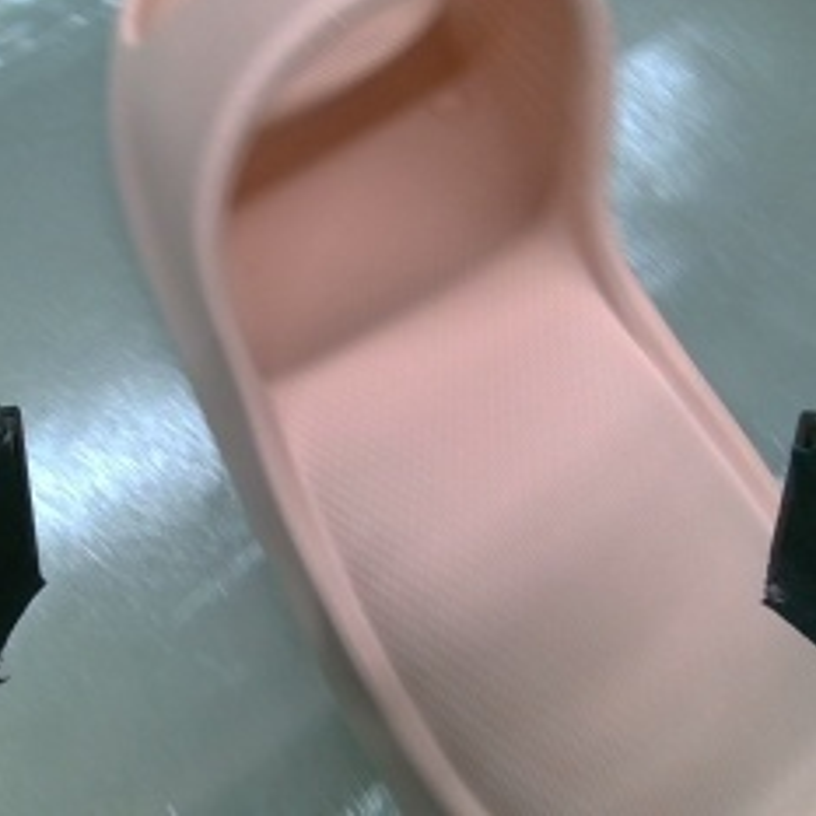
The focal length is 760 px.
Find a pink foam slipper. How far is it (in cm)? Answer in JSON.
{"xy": [506, 481], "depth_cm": 17.3}
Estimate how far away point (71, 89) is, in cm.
21.5
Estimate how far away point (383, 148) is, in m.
0.202
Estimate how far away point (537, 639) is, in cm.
16.1
